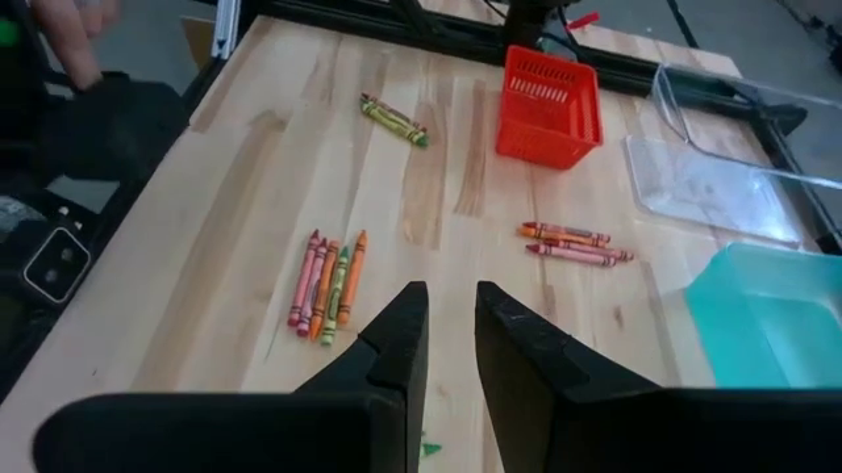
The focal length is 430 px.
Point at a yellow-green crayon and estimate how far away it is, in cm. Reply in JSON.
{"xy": [375, 112], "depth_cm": 48.7}
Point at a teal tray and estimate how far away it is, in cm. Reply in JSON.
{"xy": [765, 294], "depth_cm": 43.3}
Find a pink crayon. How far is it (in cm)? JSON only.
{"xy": [313, 237], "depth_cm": 37.7}
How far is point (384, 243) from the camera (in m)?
0.392
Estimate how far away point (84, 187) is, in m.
0.369
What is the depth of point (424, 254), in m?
0.393
